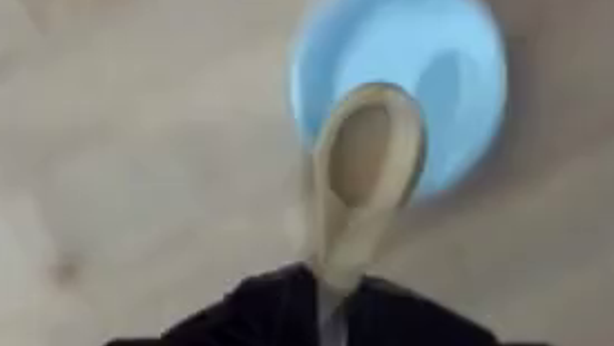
depth from camera for pixel column 356, row 21
Answer: I'd estimate 0.306 metres.
What's the distance to pixel column 117, row 47 from the camera position?
Answer: About 0.333 metres from the camera.
please estimate depth for pixel column 490, row 213
Answer: It's roughly 0.309 metres from the lens.
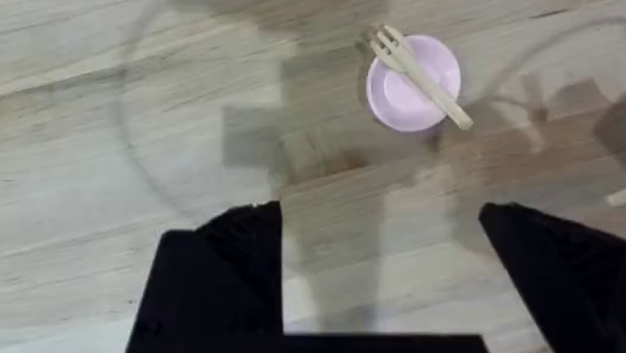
depth from camera for the pink plate near column 413, row 84
Answer: I'd estimate 0.382 metres.
What's the distance to pixel column 144, row 55 from the camera position?
Answer: About 0.358 metres from the camera.
please estimate depth for pixel column 374, row 83
Answer: It's roughly 0.374 metres from the lens.
